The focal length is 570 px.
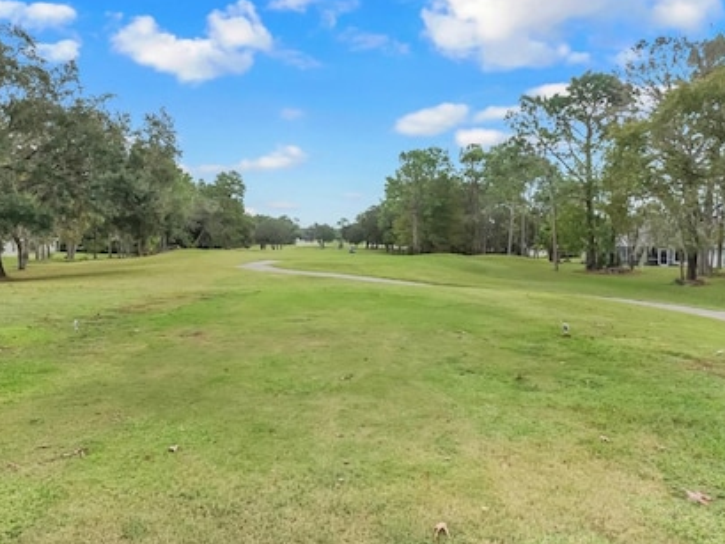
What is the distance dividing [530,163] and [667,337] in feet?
122

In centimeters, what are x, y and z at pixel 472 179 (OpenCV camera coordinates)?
(1380, -1177, 7327)

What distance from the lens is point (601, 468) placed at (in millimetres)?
4450

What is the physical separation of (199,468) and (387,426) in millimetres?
1732

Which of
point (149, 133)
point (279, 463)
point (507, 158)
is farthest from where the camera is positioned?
point (507, 158)

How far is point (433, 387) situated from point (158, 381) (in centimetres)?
307

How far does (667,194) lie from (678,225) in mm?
6056

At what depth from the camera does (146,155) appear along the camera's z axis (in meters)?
35.2

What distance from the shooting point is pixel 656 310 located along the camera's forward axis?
16.3m

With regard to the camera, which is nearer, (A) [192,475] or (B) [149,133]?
(A) [192,475]

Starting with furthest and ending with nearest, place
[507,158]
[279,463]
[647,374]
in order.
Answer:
[507,158], [647,374], [279,463]

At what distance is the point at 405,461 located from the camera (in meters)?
4.40

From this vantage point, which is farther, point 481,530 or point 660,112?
point 660,112

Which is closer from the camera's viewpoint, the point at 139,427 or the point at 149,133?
the point at 139,427

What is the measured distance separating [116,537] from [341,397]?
2.99 metres

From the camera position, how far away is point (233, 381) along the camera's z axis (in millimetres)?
6441

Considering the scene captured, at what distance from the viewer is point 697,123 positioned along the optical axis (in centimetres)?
2525

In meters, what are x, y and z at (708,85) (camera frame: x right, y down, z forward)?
(14.10, -7.66, 24.03)

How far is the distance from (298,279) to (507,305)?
1051 cm

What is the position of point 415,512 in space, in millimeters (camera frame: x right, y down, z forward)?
(316, 1471, 3612)

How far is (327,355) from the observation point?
7.85 m

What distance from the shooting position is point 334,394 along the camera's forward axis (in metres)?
6.05

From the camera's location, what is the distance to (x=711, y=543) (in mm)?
3444
